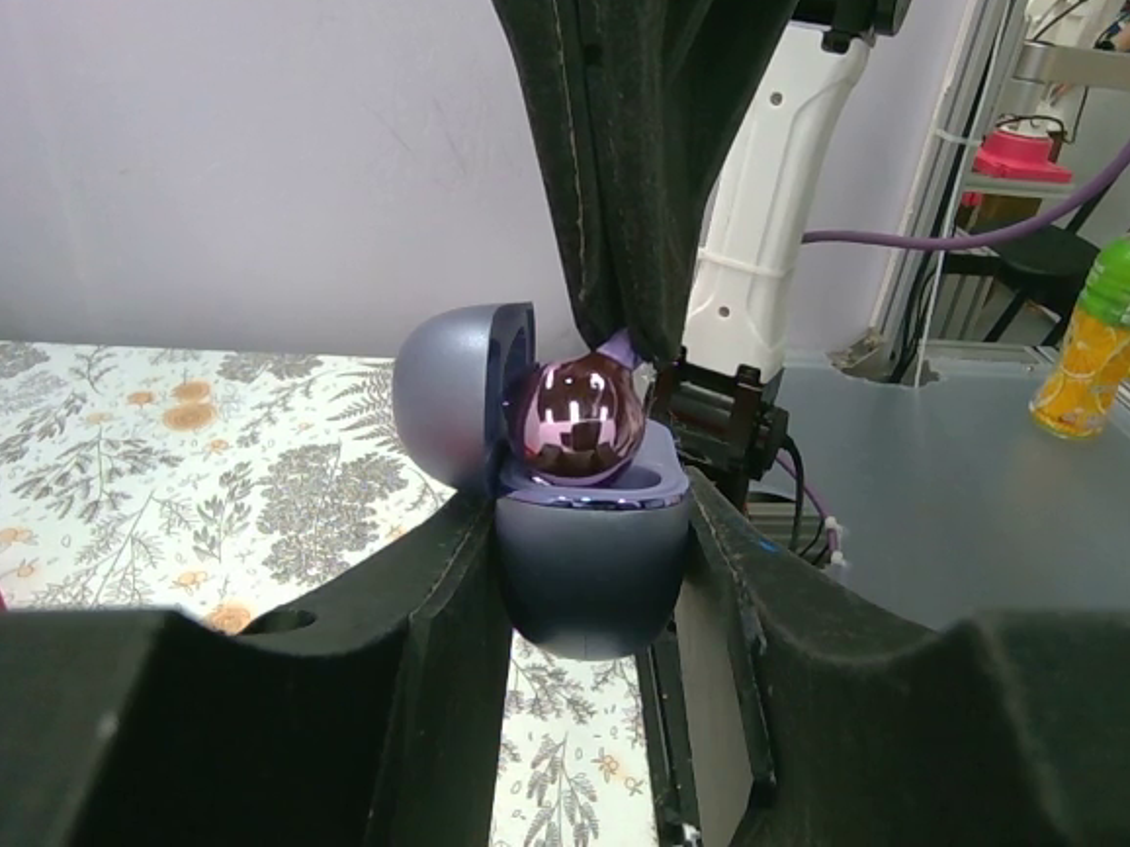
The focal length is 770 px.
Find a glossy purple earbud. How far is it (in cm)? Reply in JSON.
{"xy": [575, 411], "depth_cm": 10.4}
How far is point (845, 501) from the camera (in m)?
0.612
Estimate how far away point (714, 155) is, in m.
0.124
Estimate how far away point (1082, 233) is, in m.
1.893
